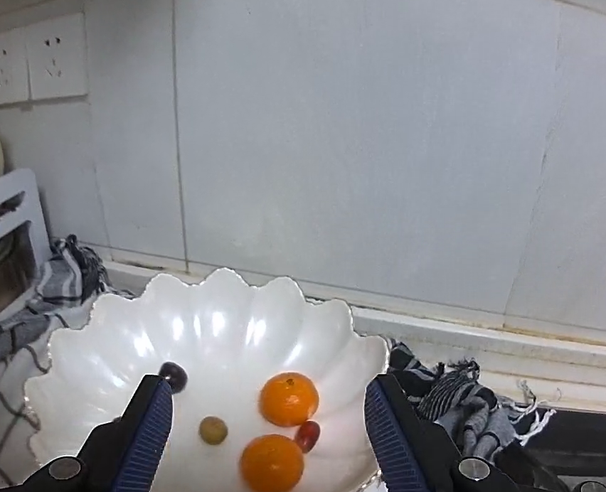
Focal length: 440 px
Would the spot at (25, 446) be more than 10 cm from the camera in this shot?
Yes.
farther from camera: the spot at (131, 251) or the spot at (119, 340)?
The spot at (131, 251).
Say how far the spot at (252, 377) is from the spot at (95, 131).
30.2 cm.
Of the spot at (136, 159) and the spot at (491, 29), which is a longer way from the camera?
The spot at (136, 159).
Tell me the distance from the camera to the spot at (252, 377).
38.5 cm.
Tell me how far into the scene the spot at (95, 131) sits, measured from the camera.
41.9 cm.
